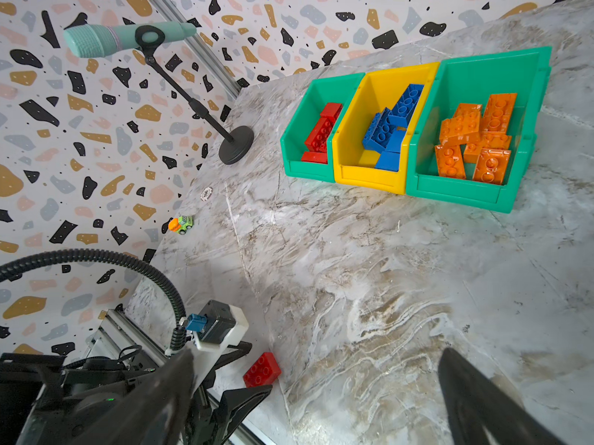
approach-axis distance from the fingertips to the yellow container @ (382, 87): 416 mm
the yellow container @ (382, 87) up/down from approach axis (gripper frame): up by 89 mm
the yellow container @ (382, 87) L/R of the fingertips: right
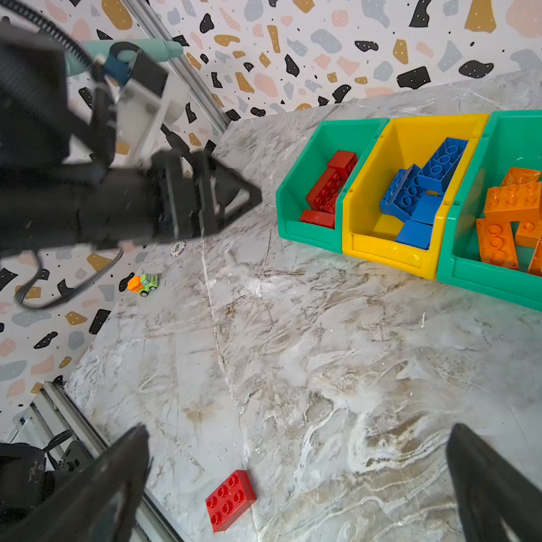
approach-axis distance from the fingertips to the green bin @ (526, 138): 292 mm
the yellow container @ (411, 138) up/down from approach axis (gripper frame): up by 53 mm
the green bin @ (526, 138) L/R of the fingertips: right
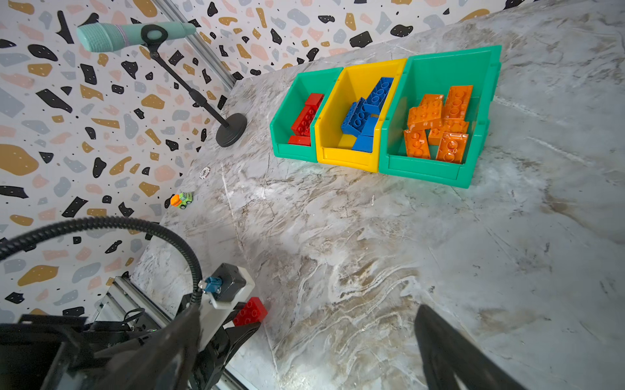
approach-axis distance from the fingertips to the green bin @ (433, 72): 335 mm
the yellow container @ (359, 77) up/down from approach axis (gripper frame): up by 87 mm
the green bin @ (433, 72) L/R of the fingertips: right
